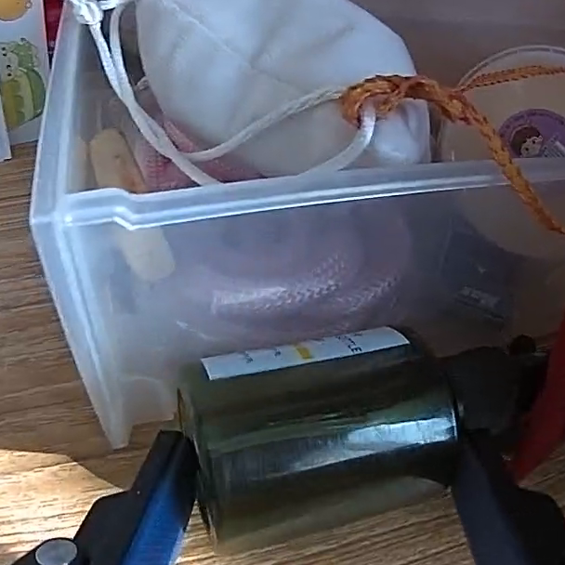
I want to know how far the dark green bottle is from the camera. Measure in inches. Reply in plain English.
The distance between the lens and the dark green bottle is 4.1 in.

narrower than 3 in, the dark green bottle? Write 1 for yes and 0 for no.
1

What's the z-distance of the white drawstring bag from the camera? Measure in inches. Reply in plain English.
Looking through the camera, the white drawstring bag is about 4.5 in away.

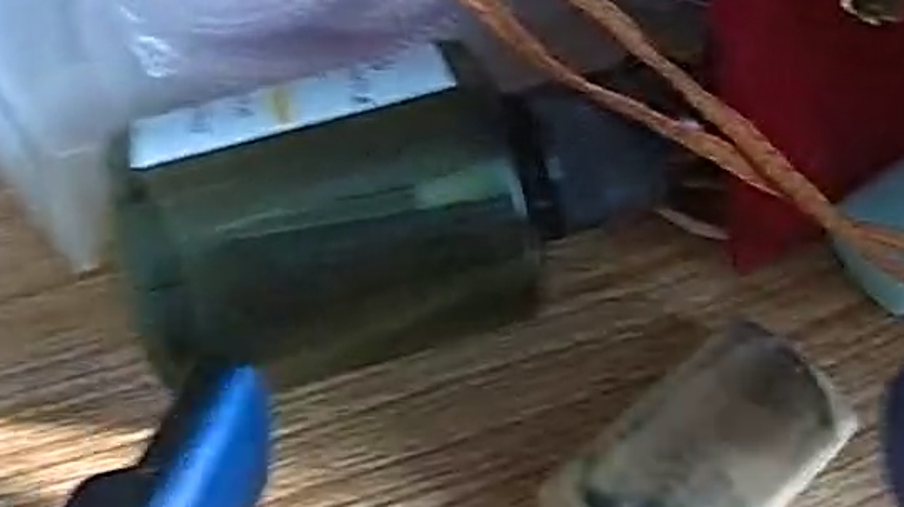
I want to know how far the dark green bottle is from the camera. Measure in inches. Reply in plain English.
The distance between the lens and the dark green bottle is 4.8 in.

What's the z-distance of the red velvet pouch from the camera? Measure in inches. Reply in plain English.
Looking through the camera, the red velvet pouch is about 5.5 in away.

